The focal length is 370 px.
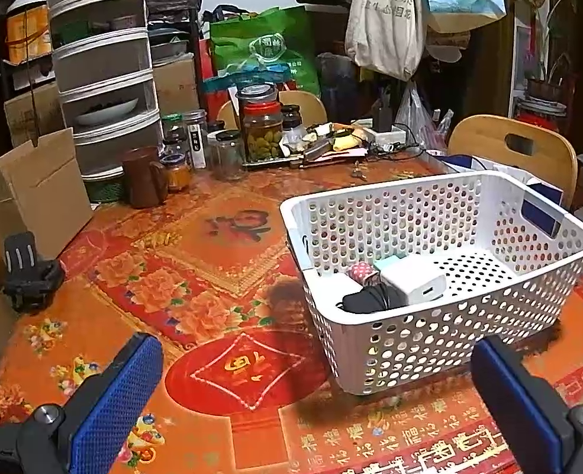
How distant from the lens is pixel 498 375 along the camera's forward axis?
85 mm

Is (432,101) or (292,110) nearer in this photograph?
(292,110)

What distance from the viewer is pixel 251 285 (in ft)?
1.591

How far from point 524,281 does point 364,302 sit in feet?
0.521

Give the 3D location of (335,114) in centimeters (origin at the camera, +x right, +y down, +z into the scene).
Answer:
(17.4, -49.1, 139.2)

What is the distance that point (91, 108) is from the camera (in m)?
0.703

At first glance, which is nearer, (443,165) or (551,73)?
(443,165)

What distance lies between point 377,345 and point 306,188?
0.515 metres

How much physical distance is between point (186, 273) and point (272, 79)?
0.961 m

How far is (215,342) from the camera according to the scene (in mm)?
401

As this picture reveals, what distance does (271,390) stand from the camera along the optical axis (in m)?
0.338

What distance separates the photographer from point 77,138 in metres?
0.707

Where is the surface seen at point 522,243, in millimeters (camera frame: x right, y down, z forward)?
(299, 9, 404)

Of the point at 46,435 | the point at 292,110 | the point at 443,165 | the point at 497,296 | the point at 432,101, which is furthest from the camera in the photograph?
the point at 432,101

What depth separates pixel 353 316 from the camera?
0.244 m

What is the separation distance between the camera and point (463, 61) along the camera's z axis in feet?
3.806

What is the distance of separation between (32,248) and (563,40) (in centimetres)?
286.3

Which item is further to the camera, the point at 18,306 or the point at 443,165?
the point at 443,165

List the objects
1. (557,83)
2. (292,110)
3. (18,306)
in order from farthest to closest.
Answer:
(557,83)
(292,110)
(18,306)

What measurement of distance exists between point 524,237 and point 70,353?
601 mm

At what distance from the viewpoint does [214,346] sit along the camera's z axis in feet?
1.292

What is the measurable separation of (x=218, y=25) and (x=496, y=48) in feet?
5.680

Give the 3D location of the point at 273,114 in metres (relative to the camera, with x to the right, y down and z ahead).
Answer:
(-0.045, -0.291, 0.834)
